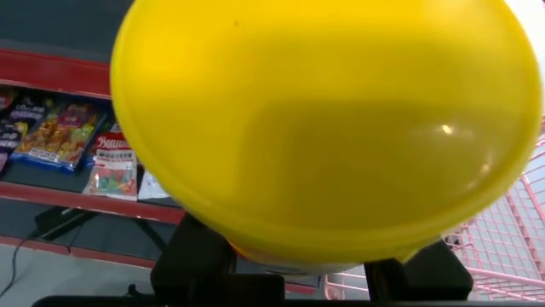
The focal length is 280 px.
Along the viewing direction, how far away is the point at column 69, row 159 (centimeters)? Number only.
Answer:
67.2
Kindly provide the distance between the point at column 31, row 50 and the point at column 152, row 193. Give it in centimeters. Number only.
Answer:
40.7
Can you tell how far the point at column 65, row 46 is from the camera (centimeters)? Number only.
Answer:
31.6
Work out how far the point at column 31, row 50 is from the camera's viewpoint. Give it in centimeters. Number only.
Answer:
31.3
